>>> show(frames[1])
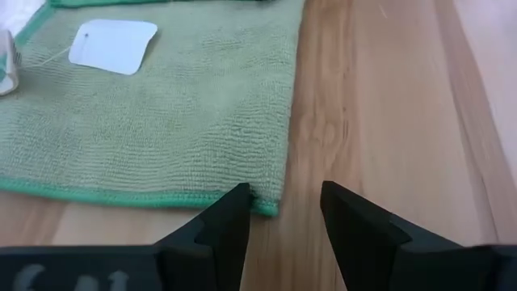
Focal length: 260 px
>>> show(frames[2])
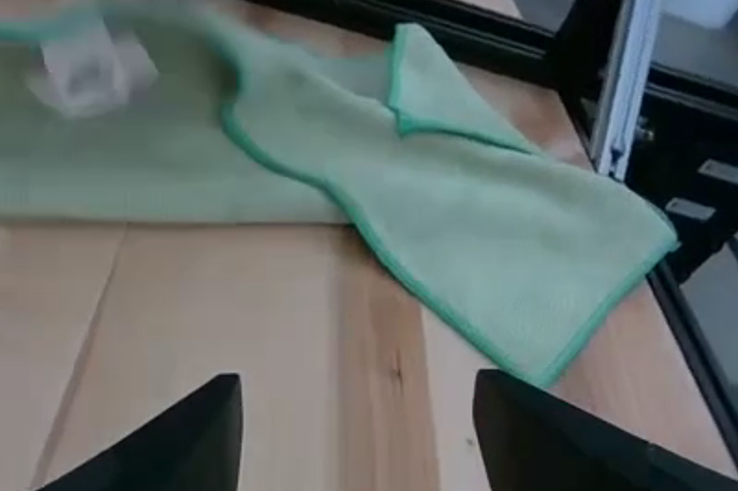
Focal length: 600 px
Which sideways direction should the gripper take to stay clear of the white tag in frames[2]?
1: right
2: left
1: right
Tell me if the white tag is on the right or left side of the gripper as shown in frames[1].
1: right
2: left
2: left
